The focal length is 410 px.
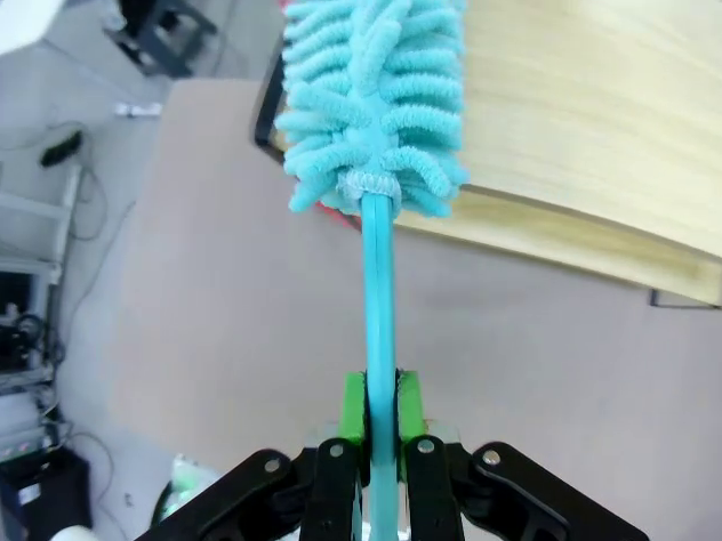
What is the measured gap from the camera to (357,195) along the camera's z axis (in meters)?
0.138

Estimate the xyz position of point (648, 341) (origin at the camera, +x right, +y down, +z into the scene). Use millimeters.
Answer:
(392, 96, 465)

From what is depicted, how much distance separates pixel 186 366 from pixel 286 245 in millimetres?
243

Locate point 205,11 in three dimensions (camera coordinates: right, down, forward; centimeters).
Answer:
(-78.4, -129.9, 169.3)

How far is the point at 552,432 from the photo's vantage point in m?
0.482

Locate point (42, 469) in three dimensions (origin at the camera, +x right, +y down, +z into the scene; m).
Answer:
(-1.473, 0.907, 1.336)

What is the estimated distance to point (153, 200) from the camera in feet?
2.004

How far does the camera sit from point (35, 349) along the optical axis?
155.0cm

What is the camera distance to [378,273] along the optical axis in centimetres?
13.4

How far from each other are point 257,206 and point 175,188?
6.04 inches

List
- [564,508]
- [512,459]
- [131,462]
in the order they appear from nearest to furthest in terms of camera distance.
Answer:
[564,508] < [512,459] < [131,462]

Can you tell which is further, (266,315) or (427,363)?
(266,315)

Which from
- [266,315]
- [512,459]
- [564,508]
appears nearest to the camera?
[564,508]

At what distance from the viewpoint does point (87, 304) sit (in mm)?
1636

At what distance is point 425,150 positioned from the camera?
0.139m

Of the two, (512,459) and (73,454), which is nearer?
(512,459)

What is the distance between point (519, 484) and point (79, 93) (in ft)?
8.377

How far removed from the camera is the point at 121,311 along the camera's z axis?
612mm

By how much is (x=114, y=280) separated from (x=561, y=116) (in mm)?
1865

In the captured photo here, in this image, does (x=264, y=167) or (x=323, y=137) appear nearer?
(x=323, y=137)

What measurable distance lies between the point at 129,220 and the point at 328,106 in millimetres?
1804

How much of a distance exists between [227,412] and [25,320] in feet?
5.512

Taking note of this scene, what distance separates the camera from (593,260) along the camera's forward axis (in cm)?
34.1
